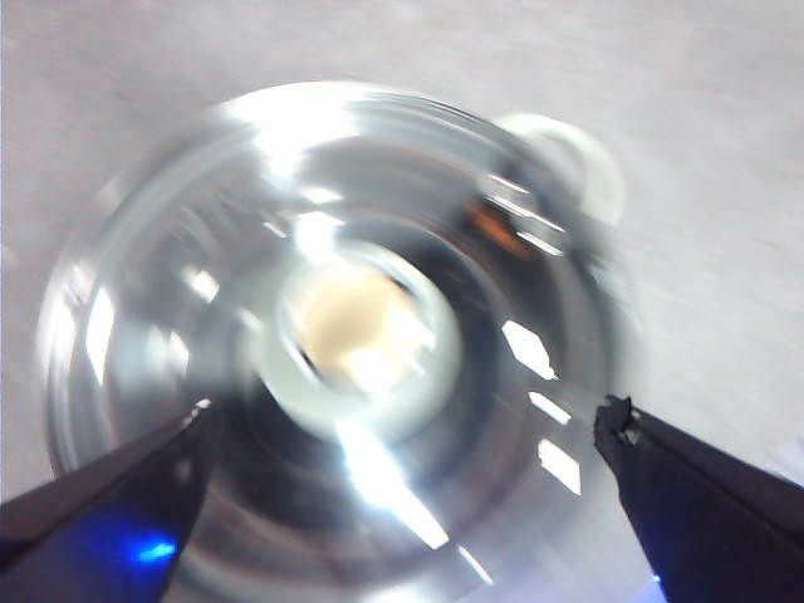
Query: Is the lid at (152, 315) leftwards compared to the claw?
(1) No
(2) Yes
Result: (2)
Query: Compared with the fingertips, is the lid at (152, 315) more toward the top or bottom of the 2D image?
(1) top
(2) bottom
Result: (1)
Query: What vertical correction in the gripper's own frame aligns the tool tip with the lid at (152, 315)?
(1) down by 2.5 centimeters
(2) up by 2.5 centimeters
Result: (1)
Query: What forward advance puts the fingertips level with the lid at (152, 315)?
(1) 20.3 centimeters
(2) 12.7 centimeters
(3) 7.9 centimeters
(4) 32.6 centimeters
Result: (2)
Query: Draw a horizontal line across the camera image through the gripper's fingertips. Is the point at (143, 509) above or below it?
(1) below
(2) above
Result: (1)
